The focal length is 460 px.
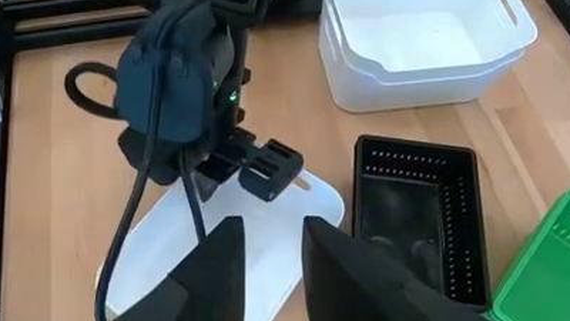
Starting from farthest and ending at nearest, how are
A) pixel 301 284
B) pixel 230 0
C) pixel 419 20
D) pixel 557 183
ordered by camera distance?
pixel 419 20
pixel 557 183
pixel 301 284
pixel 230 0

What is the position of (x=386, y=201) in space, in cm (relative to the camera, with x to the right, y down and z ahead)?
(10.4, 4.3, 49.7)

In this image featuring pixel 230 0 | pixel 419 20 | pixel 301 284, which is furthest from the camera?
pixel 419 20

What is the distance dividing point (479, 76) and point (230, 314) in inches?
20.11

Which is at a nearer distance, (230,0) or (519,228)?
(230,0)

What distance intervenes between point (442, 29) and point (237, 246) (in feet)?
1.98

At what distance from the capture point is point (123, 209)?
472mm

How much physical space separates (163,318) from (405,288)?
3.7 centimetres

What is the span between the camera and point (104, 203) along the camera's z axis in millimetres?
472

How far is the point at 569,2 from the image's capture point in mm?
659

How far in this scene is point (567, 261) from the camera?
1.587 feet

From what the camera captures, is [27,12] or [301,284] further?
[27,12]

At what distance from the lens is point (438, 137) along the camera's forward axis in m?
0.56

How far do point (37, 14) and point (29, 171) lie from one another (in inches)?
9.19

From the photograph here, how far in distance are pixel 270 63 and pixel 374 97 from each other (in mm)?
141

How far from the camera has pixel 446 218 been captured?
0.48m

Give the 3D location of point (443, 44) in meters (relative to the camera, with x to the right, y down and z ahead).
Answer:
(0.197, -0.145, 0.612)

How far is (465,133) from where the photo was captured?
563 millimetres

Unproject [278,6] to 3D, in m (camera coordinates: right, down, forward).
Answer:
(-0.010, -0.198, 0.599)

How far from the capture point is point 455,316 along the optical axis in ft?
0.21

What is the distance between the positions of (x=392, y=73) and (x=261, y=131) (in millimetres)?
155

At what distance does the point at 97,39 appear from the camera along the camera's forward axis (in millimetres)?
580

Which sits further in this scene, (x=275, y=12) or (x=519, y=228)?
(x=275, y=12)
